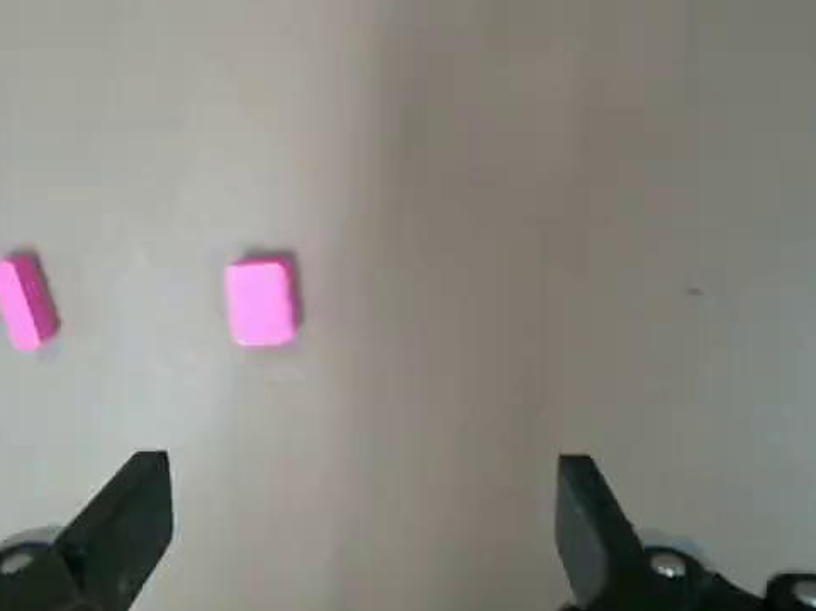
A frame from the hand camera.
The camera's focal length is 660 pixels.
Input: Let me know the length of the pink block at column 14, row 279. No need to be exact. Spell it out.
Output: Four centimetres.
